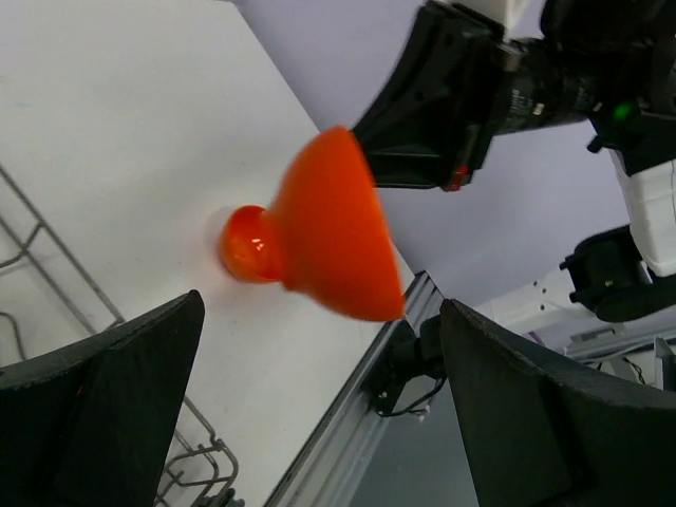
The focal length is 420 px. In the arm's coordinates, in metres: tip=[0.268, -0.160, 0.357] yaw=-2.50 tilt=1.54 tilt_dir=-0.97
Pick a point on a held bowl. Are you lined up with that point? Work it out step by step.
Held bowl: at (333, 238)
Going straight down, the gripper lands at: (57, 449)
Offset right in the image ~ 0.016 m
Offset up in the image ~ 0.046 m
Image right, in the arm's axes = (cos(yaw), sin(yaw)) = (cos(-2.50), sin(-2.50)) = (-0.801, -0.598)
Image up, in the arm's axes = (-sin(yaw), cos(yaw)) = (0.598, -0.801)
Move = offset right * image right + offset up * image up = 0.016 * (-0.801, -0.598) + 0.046 * (0.598, -0.801) = (0.015, -0.046) m
New position = tip + move = (0.268, -0.160) + (0.015, -0.046) = (0.283, -0.206) m
Length of the move = sqrt(0.015**2 + (-0.046)**2) = 0.048 m
Lined up (within 0.02 m)? 0.048 >= 0.02, so no
